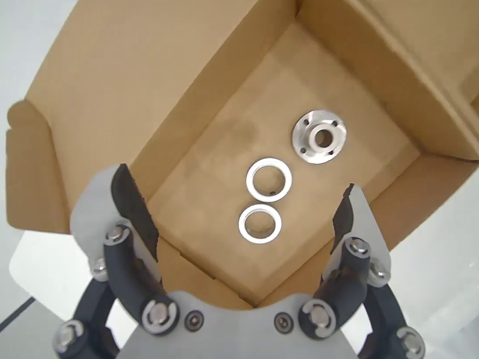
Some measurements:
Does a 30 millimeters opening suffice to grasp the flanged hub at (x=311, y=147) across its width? nope
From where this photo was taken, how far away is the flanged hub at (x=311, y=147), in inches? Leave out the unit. 8.3
